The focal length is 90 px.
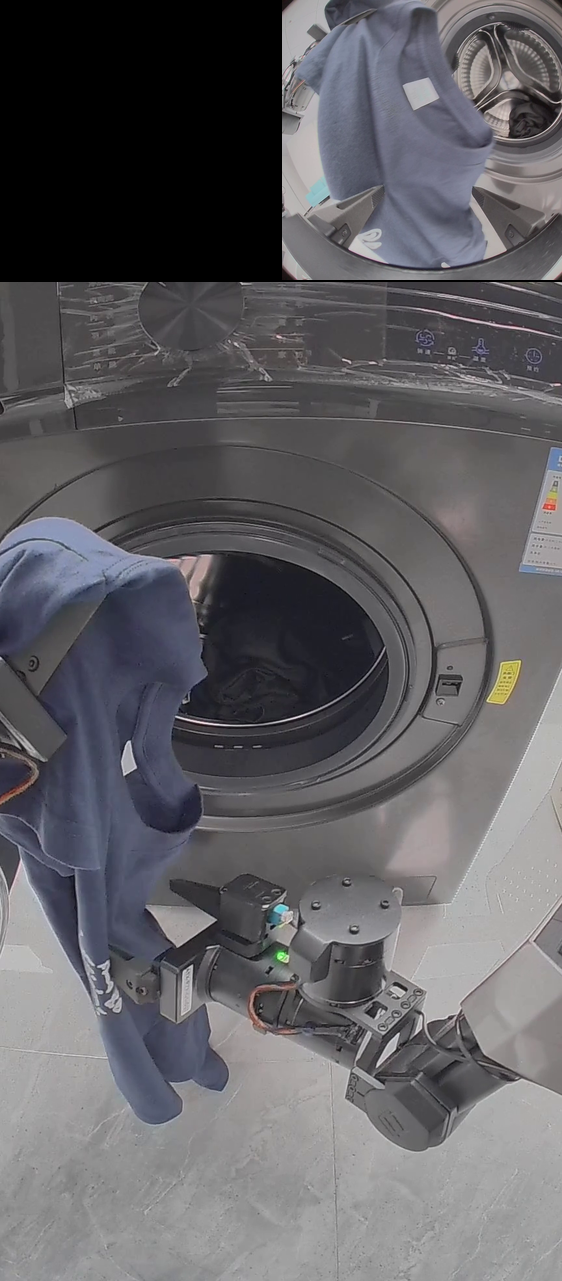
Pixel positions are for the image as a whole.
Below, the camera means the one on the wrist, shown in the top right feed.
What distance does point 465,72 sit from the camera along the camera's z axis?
0.384 meters

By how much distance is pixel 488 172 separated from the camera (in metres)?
0.243

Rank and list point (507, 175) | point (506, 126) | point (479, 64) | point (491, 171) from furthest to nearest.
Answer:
point (506, 126)
point (479, 64)
point (491, 171)
point (507, 175)

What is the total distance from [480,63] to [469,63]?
0.057m

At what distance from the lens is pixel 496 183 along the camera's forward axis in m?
0.234

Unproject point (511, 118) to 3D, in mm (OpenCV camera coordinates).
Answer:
(297, -74, 238)

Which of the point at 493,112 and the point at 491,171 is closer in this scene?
the point at 491,171

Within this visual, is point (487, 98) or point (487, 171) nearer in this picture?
point (487, 171)

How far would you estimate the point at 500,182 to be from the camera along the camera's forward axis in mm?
220

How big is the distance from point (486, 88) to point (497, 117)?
0.153 meters

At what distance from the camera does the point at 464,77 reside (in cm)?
39.9

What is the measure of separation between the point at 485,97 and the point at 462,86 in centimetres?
12.6

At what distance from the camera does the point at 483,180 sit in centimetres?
28.0

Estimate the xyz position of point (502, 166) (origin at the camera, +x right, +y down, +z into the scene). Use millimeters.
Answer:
(216, 72, 200)

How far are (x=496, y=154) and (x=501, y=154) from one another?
13 mm

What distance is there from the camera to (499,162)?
8.00 inches

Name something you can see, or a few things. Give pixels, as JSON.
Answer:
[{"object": "cloth", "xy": [414, 153]}, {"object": "dark garment", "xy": [529, 120]}]

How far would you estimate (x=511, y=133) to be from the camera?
0.754 ft
